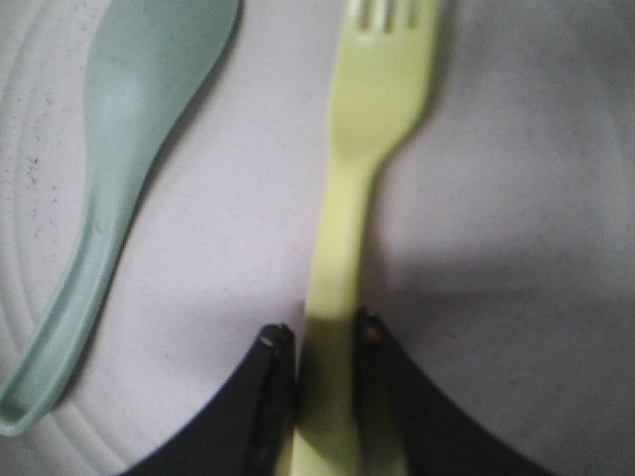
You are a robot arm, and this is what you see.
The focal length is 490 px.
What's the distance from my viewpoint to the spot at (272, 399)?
approximately 86 millimeters

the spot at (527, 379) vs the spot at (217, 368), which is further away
the spot at (217, 368)

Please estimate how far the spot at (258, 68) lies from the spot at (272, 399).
approximately 88 millimeters

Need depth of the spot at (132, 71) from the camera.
approximately 129 millimeters

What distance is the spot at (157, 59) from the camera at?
approximately 128 millimeters

